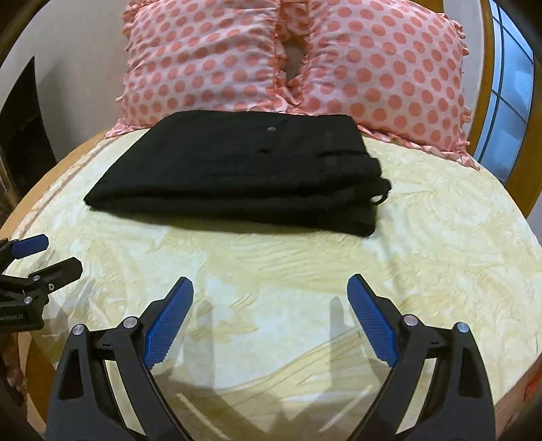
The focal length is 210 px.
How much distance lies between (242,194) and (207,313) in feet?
0.285

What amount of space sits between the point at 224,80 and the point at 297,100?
0.506 ft

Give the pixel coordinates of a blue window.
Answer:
(507, 101)

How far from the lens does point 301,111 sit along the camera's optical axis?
1.219 ft

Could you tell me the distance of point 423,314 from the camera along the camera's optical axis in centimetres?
10.3

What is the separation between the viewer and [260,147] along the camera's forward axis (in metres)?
0.205

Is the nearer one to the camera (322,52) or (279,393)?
(279,393)

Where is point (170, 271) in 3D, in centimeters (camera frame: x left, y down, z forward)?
(7.0, 3.5, 13.1)

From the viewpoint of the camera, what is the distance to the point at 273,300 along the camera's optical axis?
4.71 inches

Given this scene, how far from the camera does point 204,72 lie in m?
0.329

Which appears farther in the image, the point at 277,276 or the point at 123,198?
the point at 123,198

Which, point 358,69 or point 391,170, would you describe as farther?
point 358,69

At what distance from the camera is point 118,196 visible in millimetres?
170

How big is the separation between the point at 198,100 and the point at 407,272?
44.5cm

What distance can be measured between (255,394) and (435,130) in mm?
472

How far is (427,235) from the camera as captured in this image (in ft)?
0.511

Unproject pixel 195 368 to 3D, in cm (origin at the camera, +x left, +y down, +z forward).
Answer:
(4.1, 8.0, 8.7)

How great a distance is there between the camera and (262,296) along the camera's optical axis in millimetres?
121
